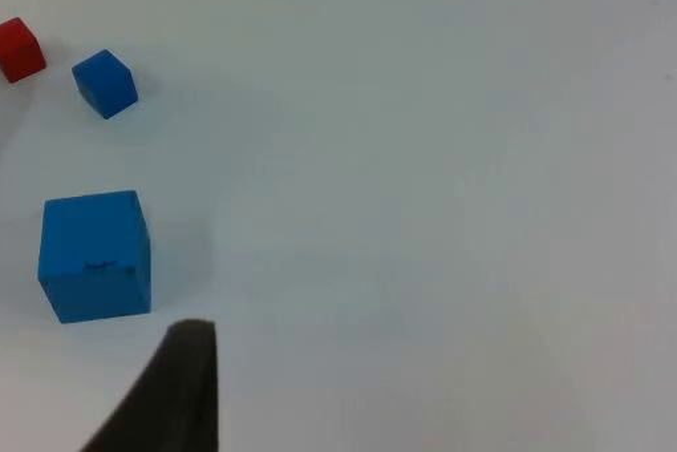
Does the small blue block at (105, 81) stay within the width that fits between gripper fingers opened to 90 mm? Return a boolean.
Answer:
true
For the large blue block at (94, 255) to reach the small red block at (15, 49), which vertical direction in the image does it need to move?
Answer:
up
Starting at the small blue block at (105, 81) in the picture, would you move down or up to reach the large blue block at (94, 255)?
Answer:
down
